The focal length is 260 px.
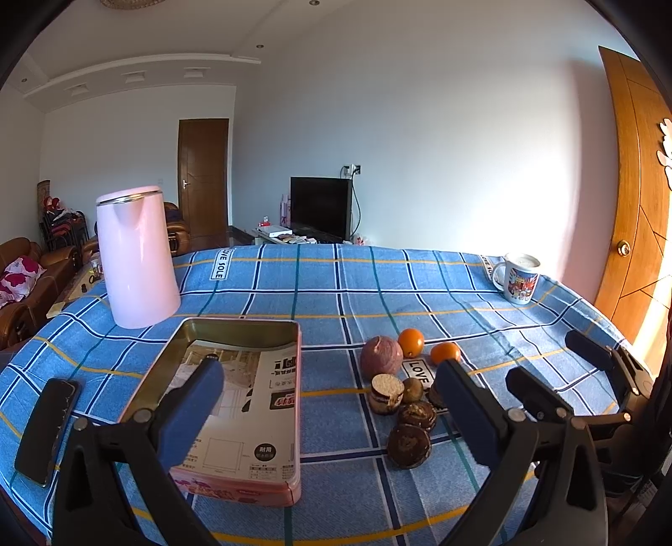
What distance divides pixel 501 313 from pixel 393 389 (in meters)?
0.346

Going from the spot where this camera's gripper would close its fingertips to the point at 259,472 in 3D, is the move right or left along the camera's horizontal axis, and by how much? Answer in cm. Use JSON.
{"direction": "left", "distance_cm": 5.5}

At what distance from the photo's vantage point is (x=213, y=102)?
3.164m

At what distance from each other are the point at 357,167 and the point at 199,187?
3.179m

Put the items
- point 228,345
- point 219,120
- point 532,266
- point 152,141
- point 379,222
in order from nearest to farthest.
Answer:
point 228,345
point 532,266
point 379,222
point 152,141
point 219,120

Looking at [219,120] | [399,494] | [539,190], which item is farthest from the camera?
[219,120]

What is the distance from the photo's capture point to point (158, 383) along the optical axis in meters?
0.209

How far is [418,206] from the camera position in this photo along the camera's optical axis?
4.727ft

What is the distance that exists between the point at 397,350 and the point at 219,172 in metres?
4.542

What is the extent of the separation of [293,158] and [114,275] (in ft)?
8.031

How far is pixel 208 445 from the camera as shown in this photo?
0.177 meters

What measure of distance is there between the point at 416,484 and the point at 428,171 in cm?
152.6

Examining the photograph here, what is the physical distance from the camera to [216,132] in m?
3.473

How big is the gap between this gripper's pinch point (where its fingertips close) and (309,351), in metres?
0.197

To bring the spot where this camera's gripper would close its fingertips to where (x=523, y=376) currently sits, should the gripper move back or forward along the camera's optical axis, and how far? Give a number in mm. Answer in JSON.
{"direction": "back", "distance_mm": 18}

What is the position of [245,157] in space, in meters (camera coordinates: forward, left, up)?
(3.337, 1.239, 1.941)

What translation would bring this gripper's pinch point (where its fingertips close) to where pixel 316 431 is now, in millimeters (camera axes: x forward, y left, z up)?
(78, 11, -97)

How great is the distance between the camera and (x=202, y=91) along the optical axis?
2.947 m

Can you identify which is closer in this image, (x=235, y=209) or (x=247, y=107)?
(x=247, y=107)

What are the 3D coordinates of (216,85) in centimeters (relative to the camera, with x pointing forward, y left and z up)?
(304.0, 189.3, 341.9)

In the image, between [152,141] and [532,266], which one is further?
[152,141]

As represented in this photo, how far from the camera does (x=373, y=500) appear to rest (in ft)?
0.472

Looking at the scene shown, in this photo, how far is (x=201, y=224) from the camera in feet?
12.926

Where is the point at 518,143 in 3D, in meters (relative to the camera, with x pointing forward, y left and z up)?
(0.857, -0.938, 0.710)

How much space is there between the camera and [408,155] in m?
1.385

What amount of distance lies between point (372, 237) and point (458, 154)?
848 mm

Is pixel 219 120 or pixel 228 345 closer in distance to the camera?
pixel 228 345
